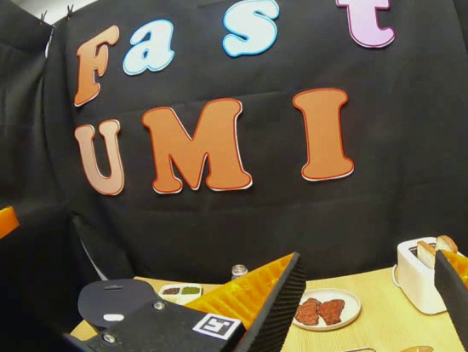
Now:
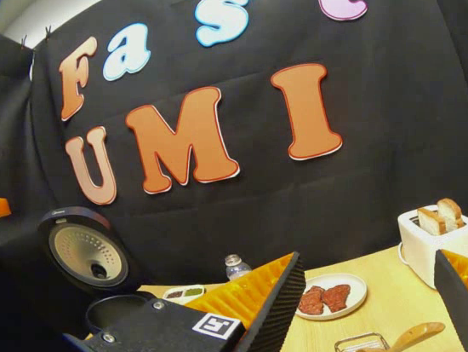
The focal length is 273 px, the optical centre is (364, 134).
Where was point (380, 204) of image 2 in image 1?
[382, 228]
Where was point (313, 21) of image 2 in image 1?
[340, 45]
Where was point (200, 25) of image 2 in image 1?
[227, 32]
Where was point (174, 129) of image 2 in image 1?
[190, 135]
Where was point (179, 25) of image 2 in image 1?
[206, 30]
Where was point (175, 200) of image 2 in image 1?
[183, 202]
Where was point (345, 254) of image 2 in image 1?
[344, 270]
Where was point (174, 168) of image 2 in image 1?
[186, 172]
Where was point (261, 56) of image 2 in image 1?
[286, 74]
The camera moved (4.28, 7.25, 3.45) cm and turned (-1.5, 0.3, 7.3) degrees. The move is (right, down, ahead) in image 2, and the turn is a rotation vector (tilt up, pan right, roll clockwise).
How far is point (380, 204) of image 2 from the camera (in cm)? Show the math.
Match in image 1: (382, 228)
Lens distortion: too large to triangulate
Depth ≈ 84.4 cm
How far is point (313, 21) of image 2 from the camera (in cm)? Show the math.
Match in image 1: (340, 45)
Lens distortion: too large to triangulate
Depth ≈ 81.2 cm
